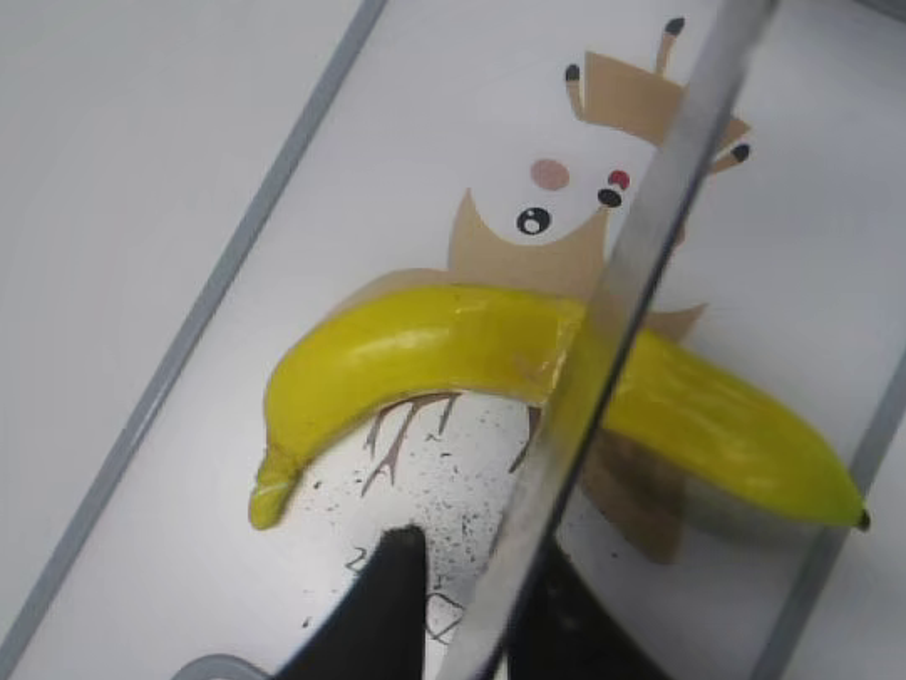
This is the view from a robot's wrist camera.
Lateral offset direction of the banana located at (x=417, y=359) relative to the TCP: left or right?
left

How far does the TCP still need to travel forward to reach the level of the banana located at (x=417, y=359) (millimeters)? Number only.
131

